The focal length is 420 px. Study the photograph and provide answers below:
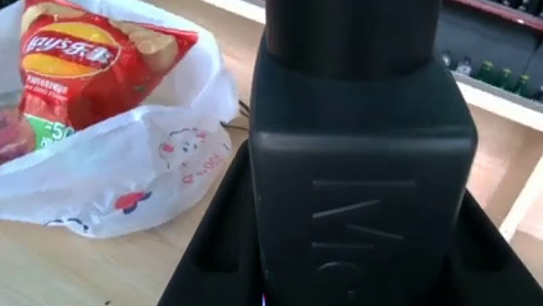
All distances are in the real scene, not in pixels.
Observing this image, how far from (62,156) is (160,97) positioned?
151 millimetres

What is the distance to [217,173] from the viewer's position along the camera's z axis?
1.518 feet

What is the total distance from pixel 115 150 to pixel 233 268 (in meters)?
0.270

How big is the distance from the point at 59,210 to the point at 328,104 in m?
0.292

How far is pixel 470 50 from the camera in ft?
5.587

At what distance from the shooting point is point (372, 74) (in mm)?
68

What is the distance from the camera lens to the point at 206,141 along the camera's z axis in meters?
0.430

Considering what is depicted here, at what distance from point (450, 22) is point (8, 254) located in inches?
71.04

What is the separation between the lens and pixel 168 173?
362 millimetres

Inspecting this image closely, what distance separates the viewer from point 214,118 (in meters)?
0.420

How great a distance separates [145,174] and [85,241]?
0.068 meters

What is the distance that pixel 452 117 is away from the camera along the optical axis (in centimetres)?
6.2

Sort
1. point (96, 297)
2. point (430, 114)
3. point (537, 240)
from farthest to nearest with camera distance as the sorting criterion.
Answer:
point (537, 240), point (96, 297), point (430, 114)

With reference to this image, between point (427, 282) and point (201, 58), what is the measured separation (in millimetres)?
408

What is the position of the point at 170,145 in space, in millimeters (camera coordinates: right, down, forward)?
(-84, -6, 364)

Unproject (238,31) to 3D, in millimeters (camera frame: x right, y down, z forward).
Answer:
(-51, -196, 691)

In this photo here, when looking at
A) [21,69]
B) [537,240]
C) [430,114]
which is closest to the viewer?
[430,114]

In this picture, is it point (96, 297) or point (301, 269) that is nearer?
point (301, 269)

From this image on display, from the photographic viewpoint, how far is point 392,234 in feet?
0.231

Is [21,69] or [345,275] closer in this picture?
[345,275]

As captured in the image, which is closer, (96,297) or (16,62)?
(96,297)

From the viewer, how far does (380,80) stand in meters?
0.069

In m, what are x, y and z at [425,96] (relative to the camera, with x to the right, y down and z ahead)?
(0.025, -0.009, 0.066)
